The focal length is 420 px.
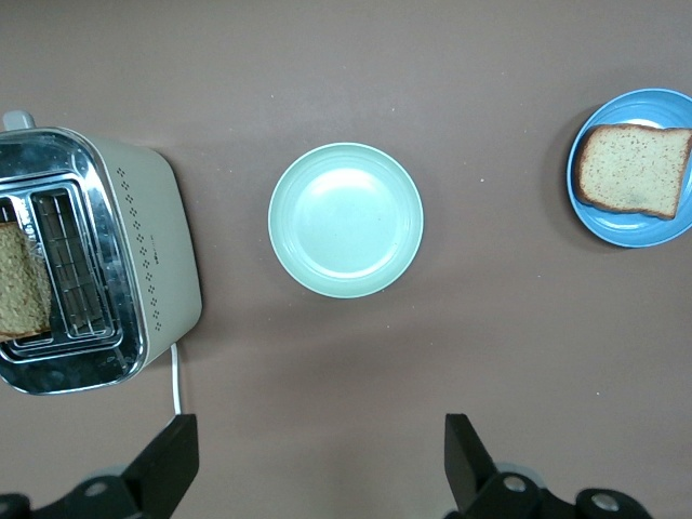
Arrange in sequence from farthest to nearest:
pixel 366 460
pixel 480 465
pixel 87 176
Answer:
pixel 366 460 > pixel 87 176 > pixel 480 465

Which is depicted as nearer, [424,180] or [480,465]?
[480,465]

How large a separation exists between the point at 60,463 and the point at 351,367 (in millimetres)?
460

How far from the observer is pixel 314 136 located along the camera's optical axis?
0.546 metres

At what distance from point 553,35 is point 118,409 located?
78.4cm

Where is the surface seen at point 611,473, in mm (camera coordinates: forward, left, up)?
(625, -394, -315)

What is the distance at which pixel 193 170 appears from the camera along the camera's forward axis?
21.73 inches

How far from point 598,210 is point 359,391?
0.411 m

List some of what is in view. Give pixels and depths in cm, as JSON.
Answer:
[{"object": "toaster", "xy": [98, 258], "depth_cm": 38.3}]

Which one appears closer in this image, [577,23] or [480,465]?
[480,465]

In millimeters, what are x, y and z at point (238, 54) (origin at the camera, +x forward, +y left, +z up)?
(529, 141, 266)

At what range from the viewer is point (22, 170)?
36.7 centimetres

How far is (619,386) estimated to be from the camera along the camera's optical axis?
0.603 meters

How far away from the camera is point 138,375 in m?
0.597

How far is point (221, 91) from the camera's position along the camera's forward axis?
0.536 metres

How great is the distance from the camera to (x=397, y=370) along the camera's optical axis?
59.8 centimetres

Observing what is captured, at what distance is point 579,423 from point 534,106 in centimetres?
45.6

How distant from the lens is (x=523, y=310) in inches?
23.03
